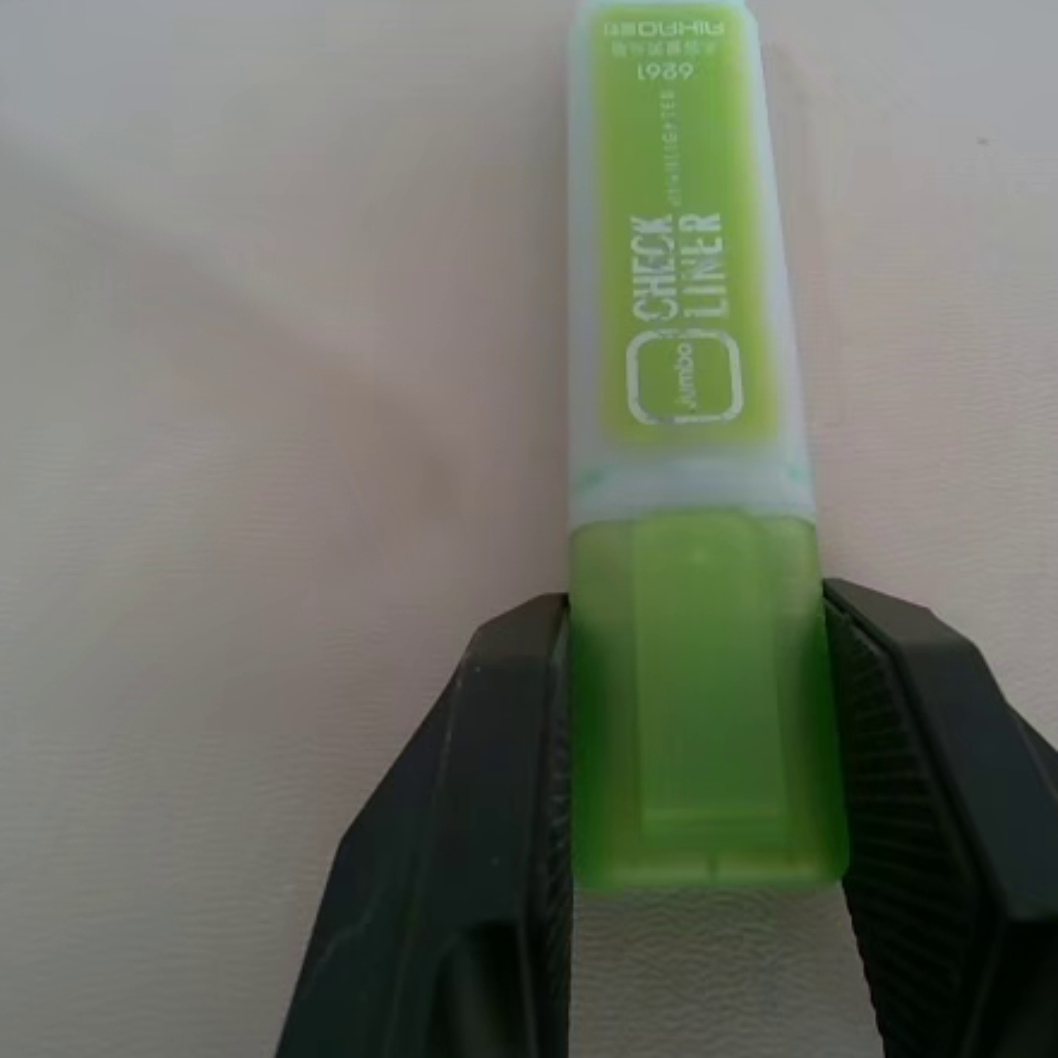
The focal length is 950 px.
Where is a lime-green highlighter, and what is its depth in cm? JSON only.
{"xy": [701, 677], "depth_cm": 8.3}
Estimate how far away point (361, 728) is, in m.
0.097
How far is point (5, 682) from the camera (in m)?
0.100
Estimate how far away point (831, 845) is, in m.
0.080
